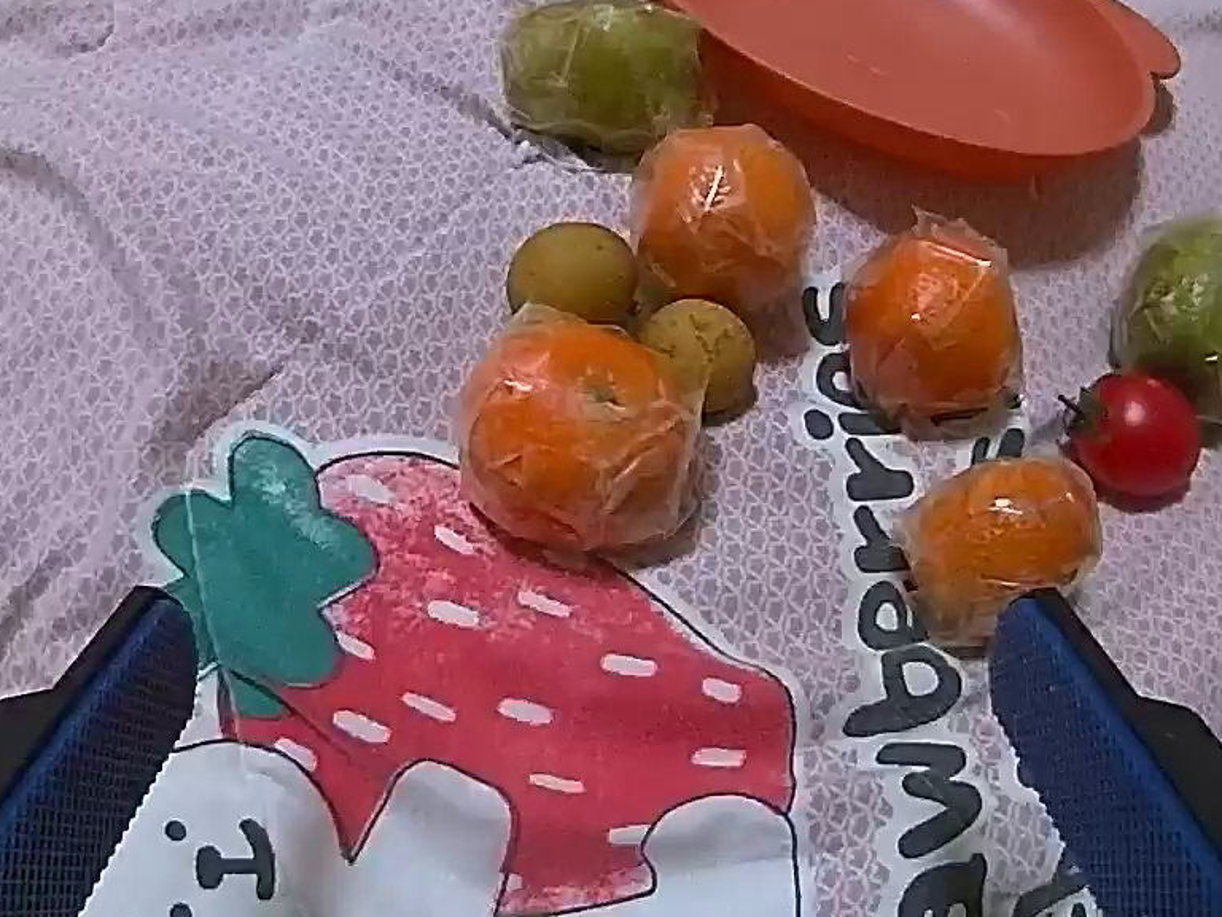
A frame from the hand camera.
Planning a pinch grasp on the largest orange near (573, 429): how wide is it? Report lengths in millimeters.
Approximately 42 millimeters.
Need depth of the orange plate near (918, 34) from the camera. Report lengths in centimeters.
Approximately 28 centimeters.
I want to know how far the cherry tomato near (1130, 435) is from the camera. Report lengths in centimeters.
Approximately 19 centimeters.
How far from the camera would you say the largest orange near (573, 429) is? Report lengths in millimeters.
Approximately 165 millimeters.
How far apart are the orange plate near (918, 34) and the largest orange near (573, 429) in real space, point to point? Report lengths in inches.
Approximately 7 inches.
